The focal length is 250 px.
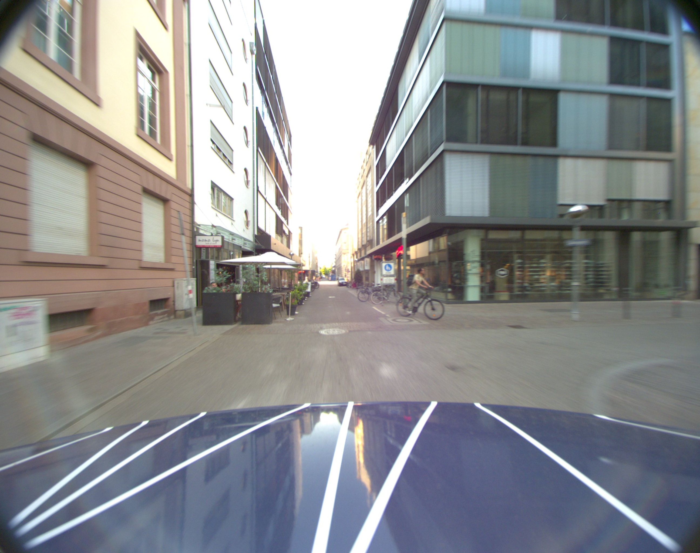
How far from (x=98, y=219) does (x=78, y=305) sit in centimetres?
204

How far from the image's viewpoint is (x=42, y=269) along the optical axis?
4.60 meters

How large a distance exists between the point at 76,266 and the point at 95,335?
1.62 m

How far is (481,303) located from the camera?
40.0 feet

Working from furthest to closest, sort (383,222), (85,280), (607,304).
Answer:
1. (383,222)
2. (607,304)
3. (85,280)

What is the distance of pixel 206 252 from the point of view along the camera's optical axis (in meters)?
12.0

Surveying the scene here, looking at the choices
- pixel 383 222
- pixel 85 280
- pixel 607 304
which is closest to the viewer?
pixel 85 280

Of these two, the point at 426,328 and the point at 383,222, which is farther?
the point at 383,222

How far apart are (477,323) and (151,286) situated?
34.7 feet

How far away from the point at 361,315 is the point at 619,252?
14365 mm

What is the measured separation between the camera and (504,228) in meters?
12.0

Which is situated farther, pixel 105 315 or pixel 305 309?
pixel 305 309

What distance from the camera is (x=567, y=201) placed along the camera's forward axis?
40.8 feet

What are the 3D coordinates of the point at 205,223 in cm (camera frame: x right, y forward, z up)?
(-654, 1105, 249)

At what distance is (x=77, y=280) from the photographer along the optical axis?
5300 millimetres

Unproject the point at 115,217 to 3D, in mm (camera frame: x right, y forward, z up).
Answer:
(-6006, 6274, 1572)

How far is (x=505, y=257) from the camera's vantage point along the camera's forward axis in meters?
20.3

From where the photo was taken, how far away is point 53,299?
4829 millimetres

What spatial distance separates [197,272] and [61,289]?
6.38 m

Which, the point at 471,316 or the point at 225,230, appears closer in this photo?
the point at 471,316

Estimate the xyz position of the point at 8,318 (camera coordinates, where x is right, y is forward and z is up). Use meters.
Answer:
(-5.40, 3.87, -0.62)

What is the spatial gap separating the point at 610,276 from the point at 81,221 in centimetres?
2095

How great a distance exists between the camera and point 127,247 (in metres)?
6.65
